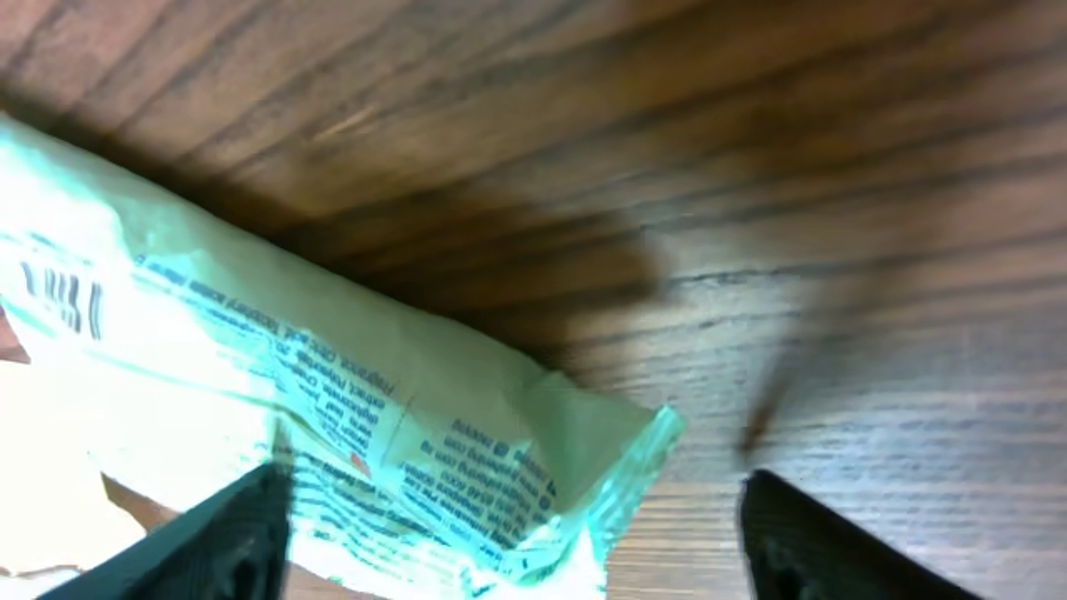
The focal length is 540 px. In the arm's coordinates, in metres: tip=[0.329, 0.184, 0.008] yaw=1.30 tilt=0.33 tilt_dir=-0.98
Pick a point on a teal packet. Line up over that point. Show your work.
Teal packet: pixel (475, 469)
Going straight down, the gripper lands at: (527, 495)
Offset right in the picture ≈ -0.005 m
Offset up in the picture ≈ 0.018 m
Picture right, in the arm's axes = (cos(yaw), sin(yaw)) = (cos(1.30), sin(1.30)) = (0.267, 0.964)
Picture up, in the arm's axes = (-sin(yaw), cos(yaw)) = (-0.964, 0.267)
Move = offset right · picture right + offset up · picture up = -0.005 · (0.267, 0.964) + 0.018 · (-0.964, 0.267) = (-0.019, 0.000) m
Target = tip + move = (0.329, 0.184) + (-0.019, 0.000) = (0.310, 0.184) m
Distance to move = √((-0.019)² + 0.000²) = 0.019 m
Already lined up (within 0.02 m)? 0.019 < 0.02, so yes
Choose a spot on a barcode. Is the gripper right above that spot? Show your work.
Barcode: pixel (54, 285)
Going straight down, the gripper lands at: (527, 495)
Offset right in the picture ≈ -0.085 m
Offset up in the picture ≈ 0.029 m
Picture right, in the arm's axes = (cos(yaw), sin(yaw)) = (cos(1.30), sin(1.30)) = (0.267, 0.964)
Picture up, in the arm's axes = (-sin(yaw), cos(yaw)) = (-0.964, 0.267)
Move = offset right · picture right + offset up · picture up = -0.085 · (0.267, 0.964) + 0.029 · (-0.964, 0.267) = (-0.051, -0.074) m
Target = tip + move = (0.329, 0.184) + (-0.051, -0.074) = (0.278, 0.110) m
Distance to move = √((-0.051)² + (-0.074)²) = 0.090 m
Lined up (within 0.02 m)? 0.090 ≥ 0.02, so no
